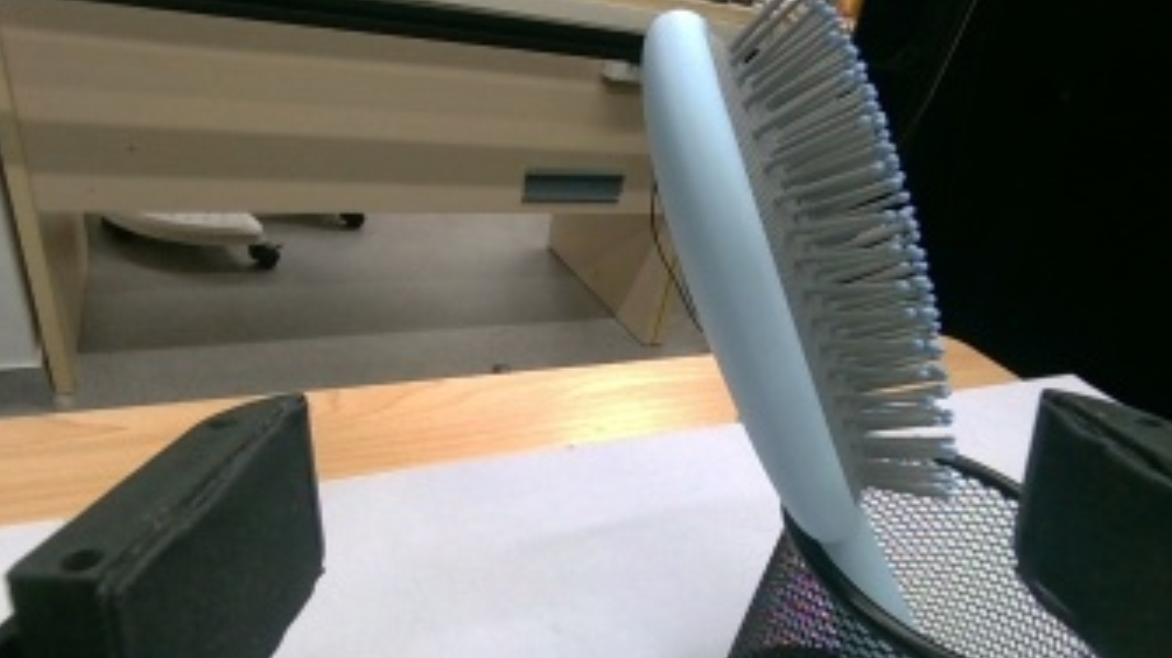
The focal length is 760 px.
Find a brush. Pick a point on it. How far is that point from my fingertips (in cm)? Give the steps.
Where the fingertips would meet: pixel (650, 428), depth ≈ 11.4 cm
Brush: pixel (788, 211), depth ≈ 13.2 cm
Ahead = object depth − fingertip depth = 13.2 − 11.4 = 1.8 cm
Right of the fingertips ≈ 2.6 cm
Down from the fingertips ≈ -3.6 cm
Distance = √(ahead² + right² + down²) = √(1.8² + 2.6² + (-3.6)²) = 4.8 cm
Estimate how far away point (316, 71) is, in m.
1.176
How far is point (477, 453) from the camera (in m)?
0.372
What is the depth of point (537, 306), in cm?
185.4
